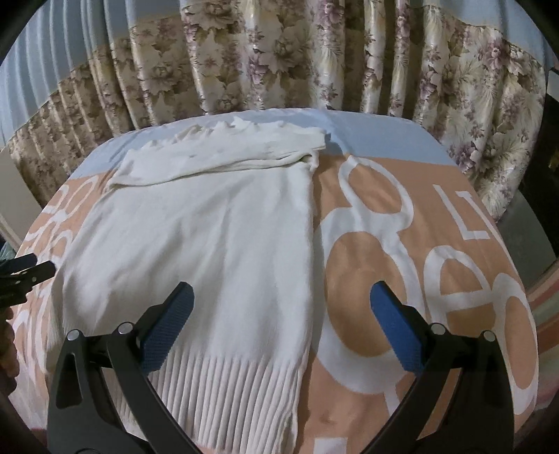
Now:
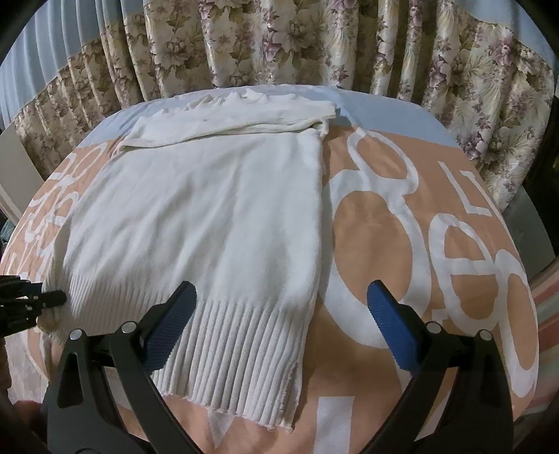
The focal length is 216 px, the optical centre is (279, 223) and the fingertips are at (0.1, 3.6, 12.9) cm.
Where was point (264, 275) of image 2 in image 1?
[257, 333]
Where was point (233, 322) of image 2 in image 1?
[231, 377]
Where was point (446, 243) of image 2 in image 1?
[442, 279]
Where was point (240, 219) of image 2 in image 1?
[231, 272]
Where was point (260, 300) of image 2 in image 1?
[254, 357]
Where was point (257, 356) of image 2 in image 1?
[255, 407]
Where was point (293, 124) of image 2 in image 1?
[282, 158]
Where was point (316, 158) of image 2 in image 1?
[306, 198]
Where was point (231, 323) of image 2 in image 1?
[228, 377]
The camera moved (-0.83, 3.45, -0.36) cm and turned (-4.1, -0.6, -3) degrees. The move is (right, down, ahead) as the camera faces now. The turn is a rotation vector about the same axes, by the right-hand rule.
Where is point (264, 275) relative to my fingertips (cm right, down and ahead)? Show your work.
Match in image 1: (257, 333)
Lens distortion: too large to triangulate
Estimated depth ≈ 17.0 cm
Right of the camera = (x - centre x) * depth / focal length = (264 - 279) * 17.0 / 216 = -1.2 cm
Down from the camera = (y - centre y) * depth / focal length = (275 - 223) * 17.0 / 216 = 4.1 cm
Offset = (right, down, depth) - fingertips = (-1.2, 4.1, 17.0) - (0.1, 3.6, 12.9) = (-1.3, 0.5, 4.1) cm
Is that point where the fingertips would close? no
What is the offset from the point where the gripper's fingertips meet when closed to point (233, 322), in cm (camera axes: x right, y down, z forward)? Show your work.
Match in image 1: (231, 377)
Lens distortion: too large to triangulate
Estimated depth ≈ 14.5 cm
Right of the camera ≈ -3.4 cm
Down from the camera ≈ 7.4 cm
Offset = (right, down, depth) - fingertips = (-3.4, 7.4, 14.5) - (0.1, 3.6, 12.9) = (-3.5, 3.8, 1.6) cm
Is that point where the fingertips would close? no
